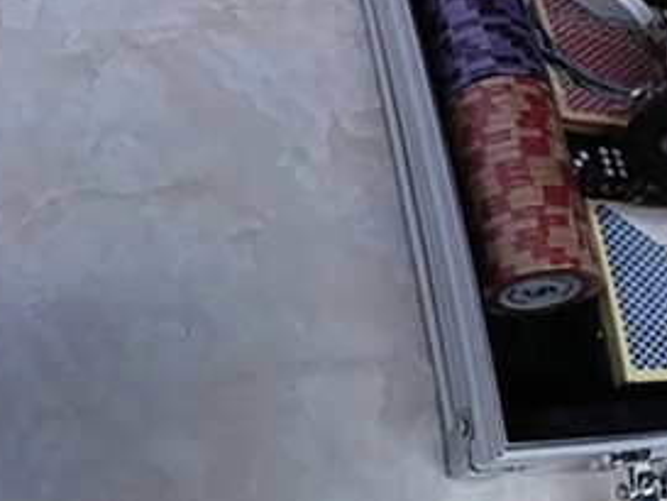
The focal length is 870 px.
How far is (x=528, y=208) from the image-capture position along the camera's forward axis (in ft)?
0.826

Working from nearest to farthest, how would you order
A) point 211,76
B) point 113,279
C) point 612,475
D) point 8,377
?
point 8,377 < point 113,279 < point 612,475 < point 211,76

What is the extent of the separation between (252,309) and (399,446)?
6.0cm

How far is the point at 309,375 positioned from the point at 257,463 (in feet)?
0.103

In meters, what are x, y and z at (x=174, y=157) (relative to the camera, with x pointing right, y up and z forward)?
(-0.050, 0.030, 0.273)

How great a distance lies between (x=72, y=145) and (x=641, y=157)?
0.187 metres

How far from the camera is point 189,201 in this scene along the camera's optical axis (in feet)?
0.877

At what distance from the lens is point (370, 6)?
31.6cm

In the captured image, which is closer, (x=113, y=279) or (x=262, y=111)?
(x=113, y=279)

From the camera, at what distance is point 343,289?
270 mm

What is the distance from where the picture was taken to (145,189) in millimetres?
265

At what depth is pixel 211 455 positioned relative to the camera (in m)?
0.235

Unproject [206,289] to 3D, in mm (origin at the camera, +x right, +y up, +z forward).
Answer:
(-38, -12, 256)

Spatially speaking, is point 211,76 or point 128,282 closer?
point 128,282

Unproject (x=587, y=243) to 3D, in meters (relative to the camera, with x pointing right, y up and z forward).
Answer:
(0.077, 0.003, 0.253)

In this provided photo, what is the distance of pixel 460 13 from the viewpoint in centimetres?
28.7

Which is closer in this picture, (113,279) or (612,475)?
(113,279)

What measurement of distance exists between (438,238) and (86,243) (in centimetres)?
10.6

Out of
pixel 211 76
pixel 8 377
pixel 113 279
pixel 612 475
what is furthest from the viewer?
pixel 211 76

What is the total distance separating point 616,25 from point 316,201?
14.1 centimetres

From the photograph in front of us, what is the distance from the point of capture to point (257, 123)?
288 millimetres

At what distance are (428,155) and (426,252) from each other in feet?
0.101

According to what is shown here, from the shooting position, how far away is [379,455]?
249 mm
